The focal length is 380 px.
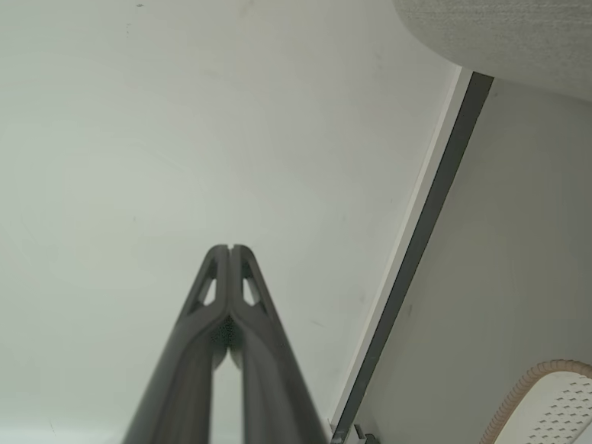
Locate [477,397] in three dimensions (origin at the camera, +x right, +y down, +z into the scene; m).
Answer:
(0.315, 0.309, 0.692)

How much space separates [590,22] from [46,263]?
0.821 m

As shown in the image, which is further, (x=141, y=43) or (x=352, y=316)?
(x=352, y=316)

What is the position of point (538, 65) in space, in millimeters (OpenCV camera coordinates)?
(157, -101, 267)

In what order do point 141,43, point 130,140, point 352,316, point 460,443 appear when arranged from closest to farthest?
point 141,43
point 130,140
point 460,443
point 352,316

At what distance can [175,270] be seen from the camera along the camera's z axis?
0.754 meters

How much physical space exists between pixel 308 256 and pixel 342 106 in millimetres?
310

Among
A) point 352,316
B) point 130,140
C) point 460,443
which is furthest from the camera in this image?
point 352,316

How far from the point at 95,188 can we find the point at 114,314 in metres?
0.305

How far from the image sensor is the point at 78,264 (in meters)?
0.697

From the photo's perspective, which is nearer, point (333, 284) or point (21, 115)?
point (21, 115)

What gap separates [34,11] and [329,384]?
1.033 m

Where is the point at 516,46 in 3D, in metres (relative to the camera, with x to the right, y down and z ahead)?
(0.141, -0.113, 0.264)

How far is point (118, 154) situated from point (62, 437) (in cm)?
85.9

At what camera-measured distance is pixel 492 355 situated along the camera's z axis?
0.668 meters

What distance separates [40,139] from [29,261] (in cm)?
26.0

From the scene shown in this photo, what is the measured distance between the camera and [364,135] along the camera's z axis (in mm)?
702

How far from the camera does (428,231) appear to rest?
833mm

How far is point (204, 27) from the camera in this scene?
558mm

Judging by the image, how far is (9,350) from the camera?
0.756m

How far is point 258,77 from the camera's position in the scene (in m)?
0.611

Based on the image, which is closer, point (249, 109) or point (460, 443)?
point (249, 109)

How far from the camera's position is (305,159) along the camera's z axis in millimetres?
698
